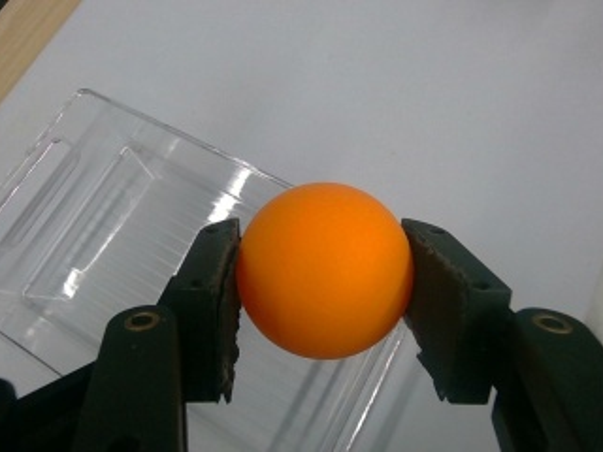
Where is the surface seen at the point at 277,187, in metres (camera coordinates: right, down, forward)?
(-0.019, -0.031, 0.331)

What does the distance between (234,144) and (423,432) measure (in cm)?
26.0

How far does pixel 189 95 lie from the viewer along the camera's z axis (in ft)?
1.170

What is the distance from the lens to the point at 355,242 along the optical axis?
0.076 meters

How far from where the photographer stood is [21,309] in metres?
0.310

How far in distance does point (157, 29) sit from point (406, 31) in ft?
0.749

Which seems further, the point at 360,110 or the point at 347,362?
the point at 360,110

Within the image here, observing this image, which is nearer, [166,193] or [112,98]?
[166,193]

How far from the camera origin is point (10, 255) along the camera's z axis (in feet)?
1.057

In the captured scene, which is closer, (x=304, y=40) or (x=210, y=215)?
(x=210, y=215)

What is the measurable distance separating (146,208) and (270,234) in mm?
277

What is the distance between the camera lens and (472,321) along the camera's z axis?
0.211 feet

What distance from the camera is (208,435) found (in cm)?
28.5

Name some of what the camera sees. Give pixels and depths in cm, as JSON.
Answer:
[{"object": "plain bright orange round ball", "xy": [323, 270], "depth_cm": 7.3}]

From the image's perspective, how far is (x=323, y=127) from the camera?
0.345 meters

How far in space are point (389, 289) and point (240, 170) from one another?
27.4 cm

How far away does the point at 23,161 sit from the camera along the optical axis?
1.133 ft

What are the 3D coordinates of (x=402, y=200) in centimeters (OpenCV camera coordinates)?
(7.9, -2.0, 32.6)
